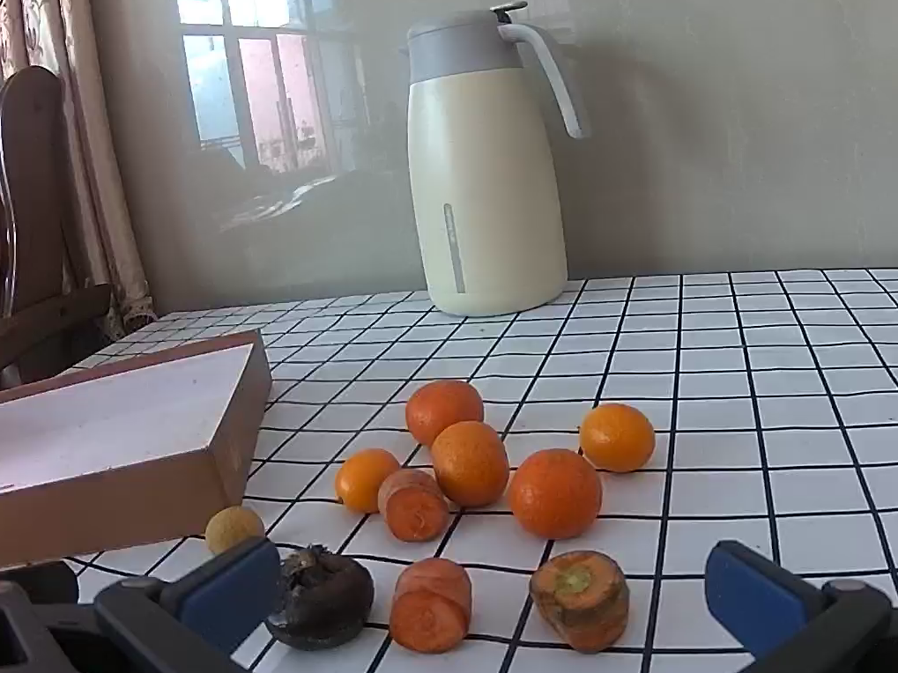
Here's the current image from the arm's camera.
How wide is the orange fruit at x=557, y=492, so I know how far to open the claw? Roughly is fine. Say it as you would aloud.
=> Four centimetres.
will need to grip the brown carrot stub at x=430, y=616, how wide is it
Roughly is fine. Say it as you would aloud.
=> Three centimetres.
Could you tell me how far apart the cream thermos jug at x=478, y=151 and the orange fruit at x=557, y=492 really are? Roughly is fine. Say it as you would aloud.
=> Thirty-six centimetres.
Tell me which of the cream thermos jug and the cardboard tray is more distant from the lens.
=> The cream thermos jug.
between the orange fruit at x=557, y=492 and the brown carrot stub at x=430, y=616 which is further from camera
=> The orange fruit.
